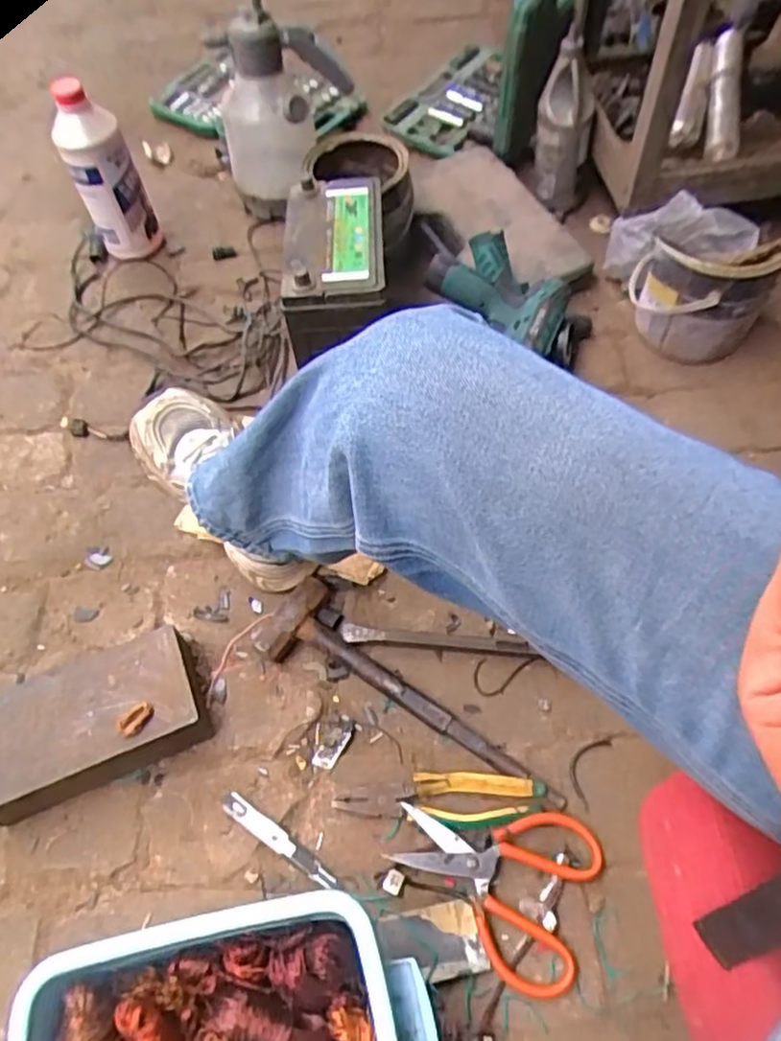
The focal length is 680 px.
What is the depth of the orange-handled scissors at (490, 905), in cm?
62.5
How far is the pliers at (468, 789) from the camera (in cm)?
65.4
